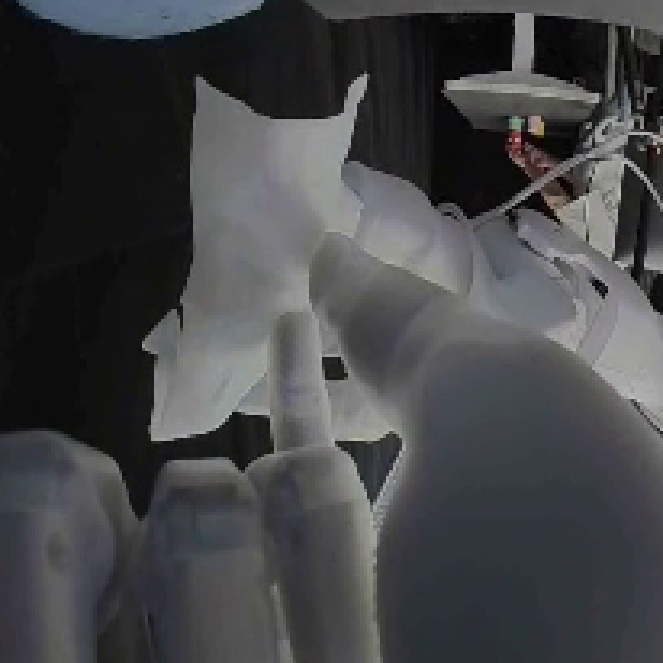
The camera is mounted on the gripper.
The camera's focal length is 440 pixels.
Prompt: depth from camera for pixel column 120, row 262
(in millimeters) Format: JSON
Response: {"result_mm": 737}

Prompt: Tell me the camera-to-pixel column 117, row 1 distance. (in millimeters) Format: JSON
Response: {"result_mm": 130}

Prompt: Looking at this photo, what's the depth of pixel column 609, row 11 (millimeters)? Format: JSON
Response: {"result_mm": 479}

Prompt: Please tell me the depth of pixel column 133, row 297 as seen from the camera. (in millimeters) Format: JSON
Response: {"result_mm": 768}

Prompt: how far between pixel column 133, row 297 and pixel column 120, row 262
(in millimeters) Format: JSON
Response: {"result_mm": 59}

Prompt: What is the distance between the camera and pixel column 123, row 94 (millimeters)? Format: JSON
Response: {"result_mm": 701}

